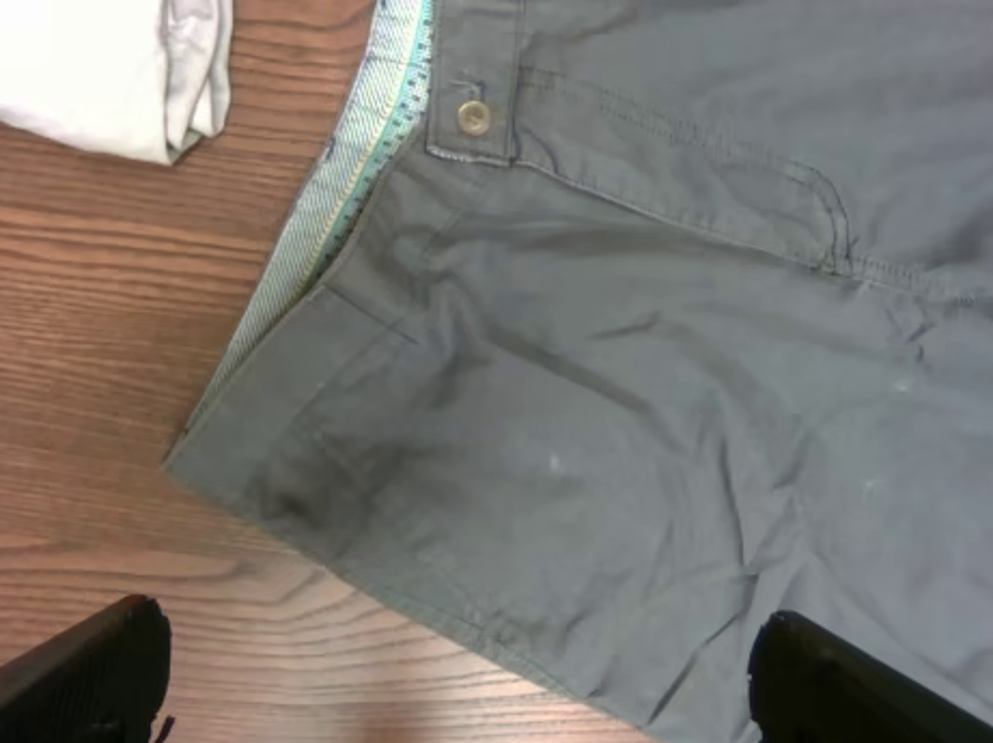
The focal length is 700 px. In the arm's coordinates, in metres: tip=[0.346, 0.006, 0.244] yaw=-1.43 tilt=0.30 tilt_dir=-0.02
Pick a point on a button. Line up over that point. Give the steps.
Button: pixel (474, 115)
Going straight down, the gripper lands at: (438, 374)
Error right in the picture ≈ 0.016 m
Error up in the picture ≈ 0.122 m
Picture right, in the arm's axes = (cos(yaw), sin(yaw)) = (cos(-1.43), sin(-1.43)) = (0.140, -0.990)
Picture up, in the arm's axes = (-sin(yaw), cos(yaw)) = (0.990, 0.140)
Move = error right * picture right + error up * picture up = 0.016 * (0.140, -0.990) + 0.122 * (0.990, 0.140) = (0.123, 0.001) m
New position = tip + move = (0.346, 0.006) + (0.123, 0.001) = (0.469, 0.007) m
Length of the move = sqrt(0.123^2 + 0.001^2) = 0.123 m
Lined up already (within 0.02 m)? 0.123 >= 0.02, so no
